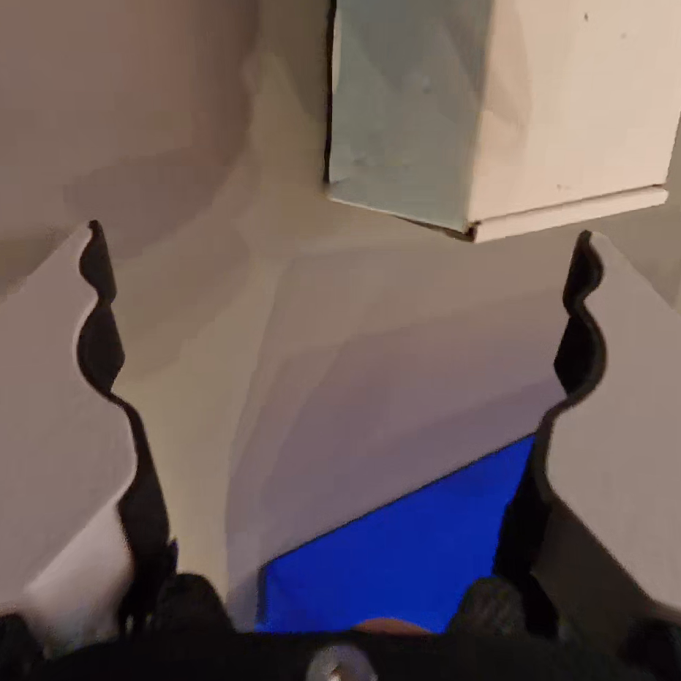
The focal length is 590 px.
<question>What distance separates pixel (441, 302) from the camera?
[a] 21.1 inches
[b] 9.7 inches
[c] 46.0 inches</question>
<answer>[b]</answer>
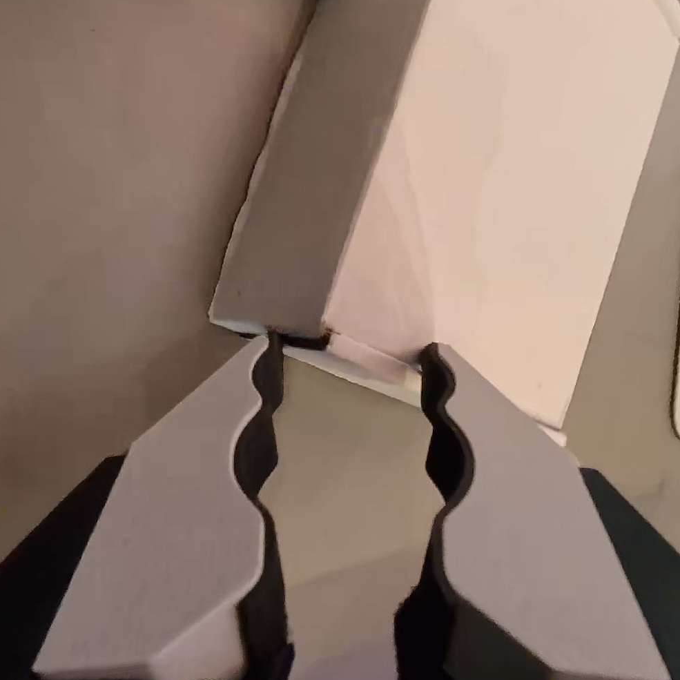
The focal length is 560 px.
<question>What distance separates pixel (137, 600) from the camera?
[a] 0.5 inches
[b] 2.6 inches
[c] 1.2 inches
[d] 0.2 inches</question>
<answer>[b]</answer>
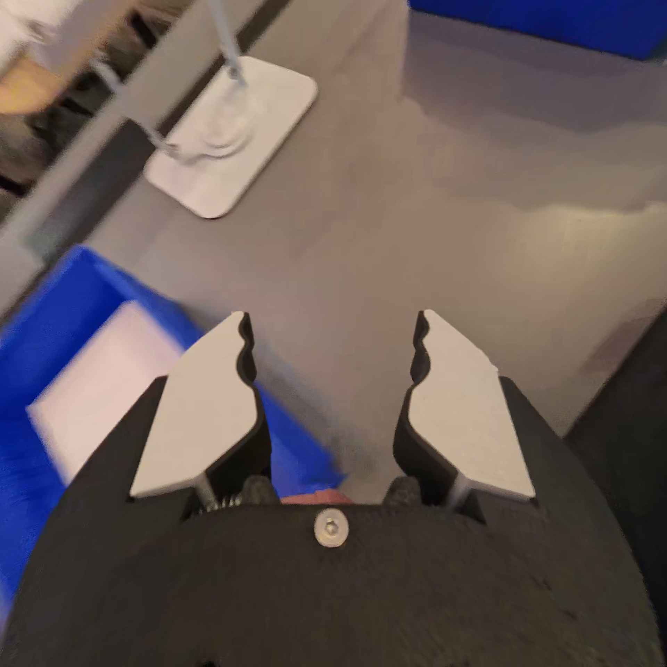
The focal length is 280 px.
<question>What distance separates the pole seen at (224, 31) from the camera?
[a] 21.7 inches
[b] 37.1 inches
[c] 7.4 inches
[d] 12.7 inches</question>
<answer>[d]</answer>
